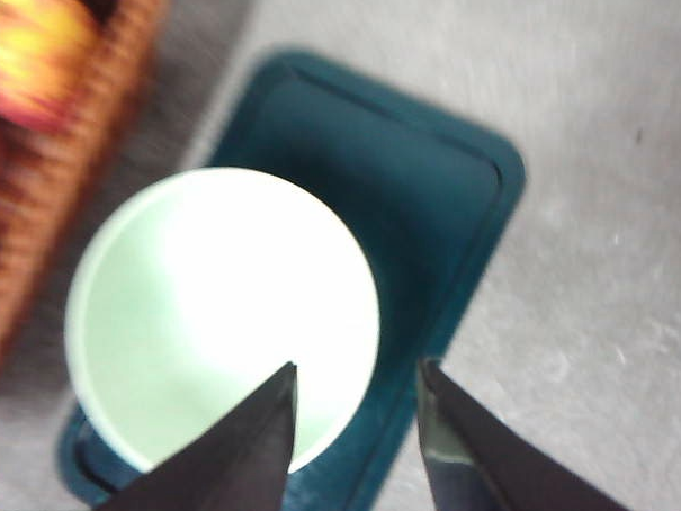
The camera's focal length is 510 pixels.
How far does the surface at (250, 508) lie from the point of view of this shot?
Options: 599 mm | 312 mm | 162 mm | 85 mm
85 mm

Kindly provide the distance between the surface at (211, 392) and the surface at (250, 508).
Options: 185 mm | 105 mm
185 mm

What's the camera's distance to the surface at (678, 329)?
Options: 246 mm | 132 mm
246 mm

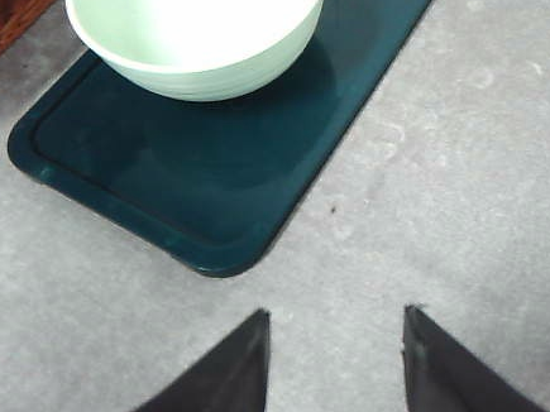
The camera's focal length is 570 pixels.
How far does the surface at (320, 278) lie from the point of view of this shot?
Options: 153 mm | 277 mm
277 mm

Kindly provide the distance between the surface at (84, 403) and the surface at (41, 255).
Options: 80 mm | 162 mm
80 mm

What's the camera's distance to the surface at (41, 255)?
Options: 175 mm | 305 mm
305 mm

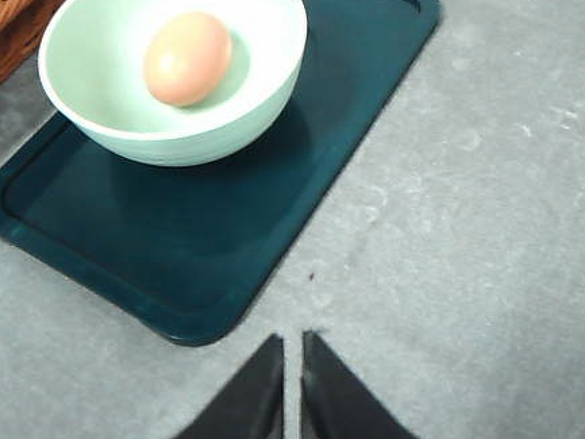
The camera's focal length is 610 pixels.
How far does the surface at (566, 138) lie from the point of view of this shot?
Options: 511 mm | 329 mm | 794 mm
329 mm

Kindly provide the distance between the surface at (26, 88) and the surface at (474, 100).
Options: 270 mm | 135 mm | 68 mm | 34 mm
270 mm

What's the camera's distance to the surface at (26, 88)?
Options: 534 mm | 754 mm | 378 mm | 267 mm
378 mm

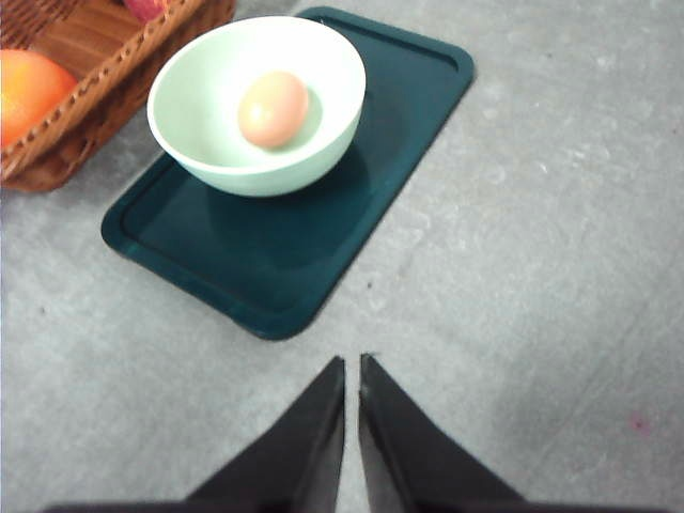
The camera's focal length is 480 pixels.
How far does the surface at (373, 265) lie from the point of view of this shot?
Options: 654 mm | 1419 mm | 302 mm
302 mm

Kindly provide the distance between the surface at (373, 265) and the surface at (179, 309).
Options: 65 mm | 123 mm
123 mm

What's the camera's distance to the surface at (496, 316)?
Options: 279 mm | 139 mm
279 mm

